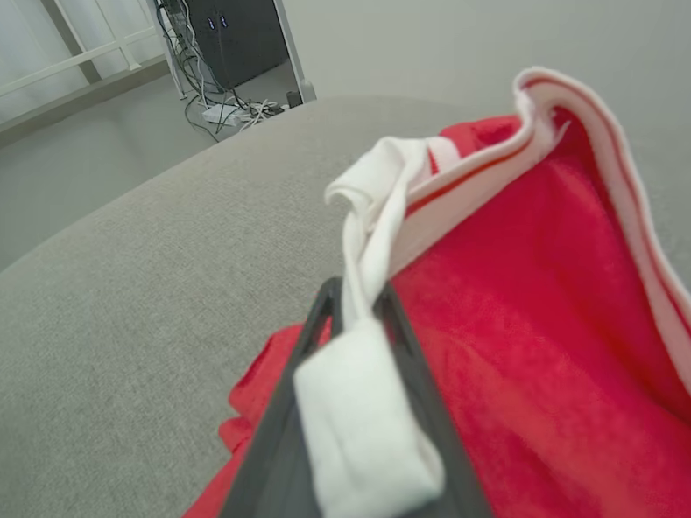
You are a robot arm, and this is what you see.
[request] The surface at (82,374) vs the surface at (292,219): is the first one nearer the camera?
(A) No (B) Yes
[reply] B
[request] The surface at (16,450) and the surface at (402,117): which of them is farther from the lens?
(A) the surface at (16,450) (B) the surface at (402,117)
[reply] B
[request] camera-to-surface at (131,227) minus camera-to-surface at (48,369)?
(A) 2.1 inches (B) 4.5 inches
[reply] B
[request] i need the depth for the surface at (6,395)
(A) 29.6 inches (B) 5.2 inches (C) 9.3 inches (D) 16.6 inches
[reply] C
[request] what's the real distance the surface at (131,227) to the surface at (82,374)
(A) 6.2 inches (B) 12.9 inches
[reply] A
[request] What's the as-the-crow-flies distance from the surface at (292,219) to the surface at (16,450)?
(A) 4.5 inches (B) 14.3 inches (C) 2.5 inches (D) 8.0 inches
[reply] D
